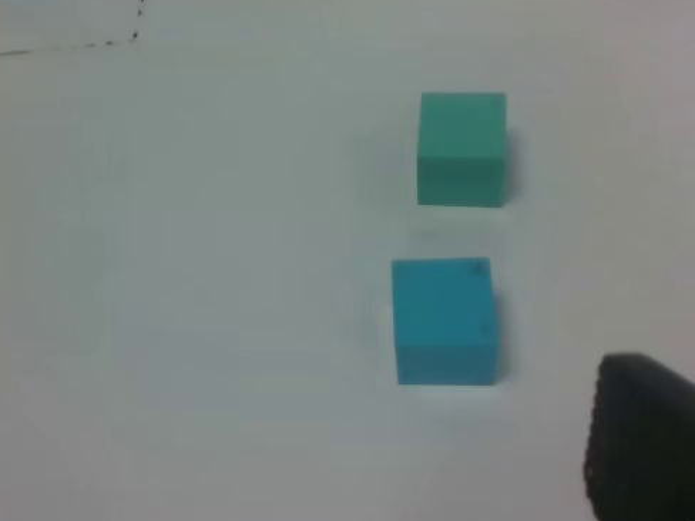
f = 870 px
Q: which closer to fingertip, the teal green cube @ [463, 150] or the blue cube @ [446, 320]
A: blue cube
